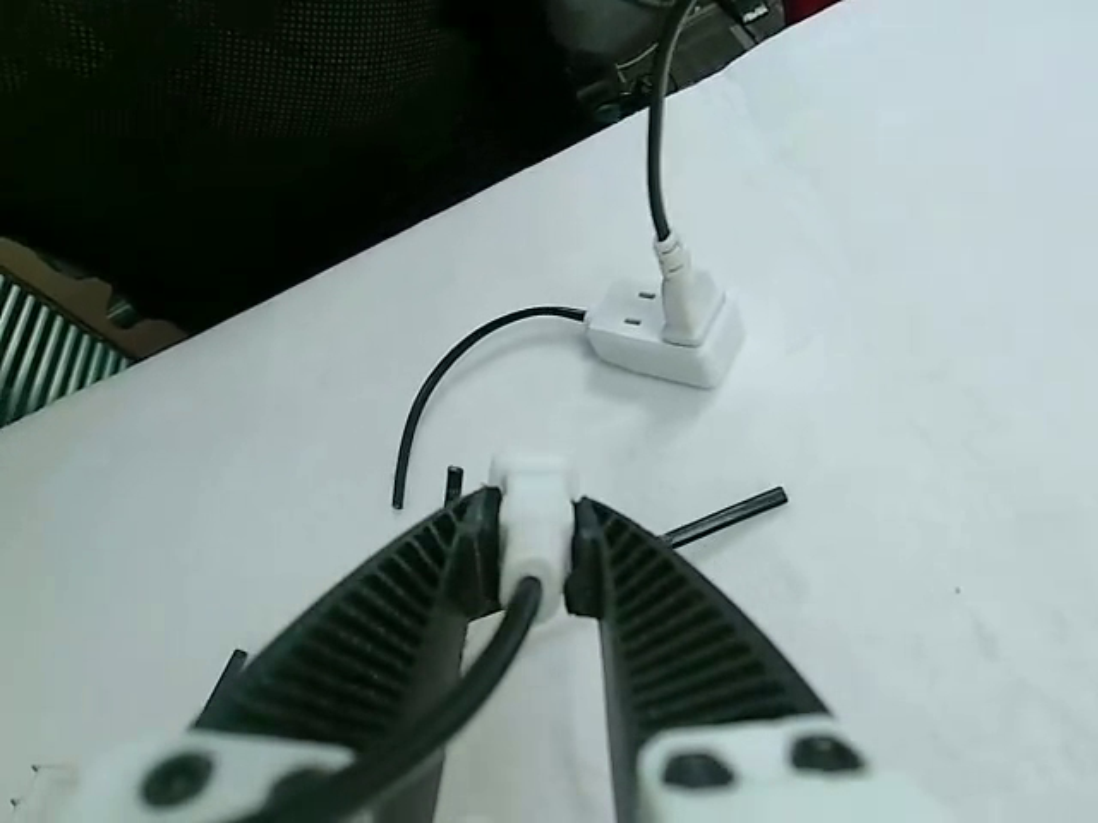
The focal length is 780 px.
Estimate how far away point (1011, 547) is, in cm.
19.9
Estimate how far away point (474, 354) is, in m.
0.320
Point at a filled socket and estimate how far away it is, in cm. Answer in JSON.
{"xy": [661, 348], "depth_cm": 25.6}
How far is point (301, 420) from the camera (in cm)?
34.4
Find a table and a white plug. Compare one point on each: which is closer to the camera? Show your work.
Table: pixel (927, 568), depth ≈ 20.5 cm
White plug: pixel (534, 486), depth ≈ 14.2 cm
Compare the depths: 14.2 < 20.5
Closer: white plug
